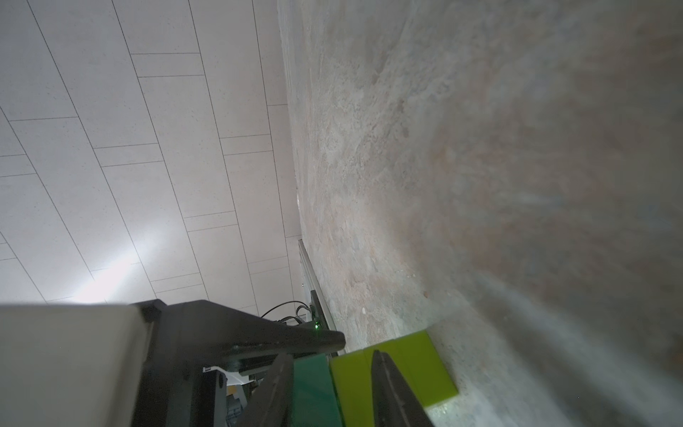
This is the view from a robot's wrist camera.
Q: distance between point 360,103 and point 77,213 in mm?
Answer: Going straight from point 360,103 to point 77,213 covers 752 mm.
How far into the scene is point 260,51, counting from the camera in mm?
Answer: Seen from the camera, point 260,51 lies at a depth of 542 mm.
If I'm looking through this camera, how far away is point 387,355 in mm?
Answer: Point 387,355 sits 89 mm from the camera.
